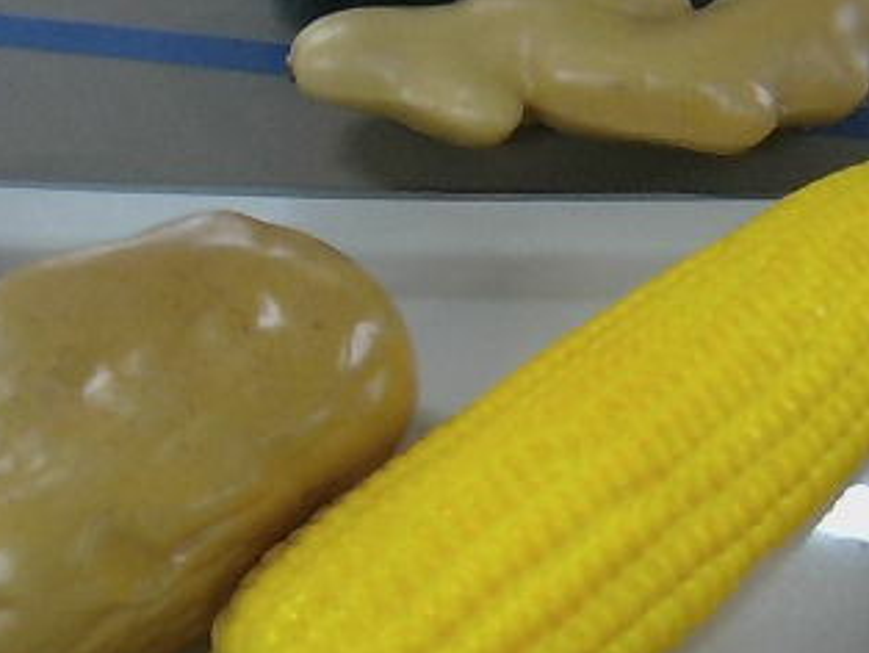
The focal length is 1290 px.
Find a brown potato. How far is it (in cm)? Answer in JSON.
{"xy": [142, 405], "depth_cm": 18.9}
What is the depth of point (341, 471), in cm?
19.9
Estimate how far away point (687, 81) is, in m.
0.255
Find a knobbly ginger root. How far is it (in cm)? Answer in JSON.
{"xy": [590, 45], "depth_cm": 25.8}
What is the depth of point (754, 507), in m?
0.197
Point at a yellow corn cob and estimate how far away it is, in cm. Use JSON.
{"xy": [424, 640], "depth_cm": 17.7}
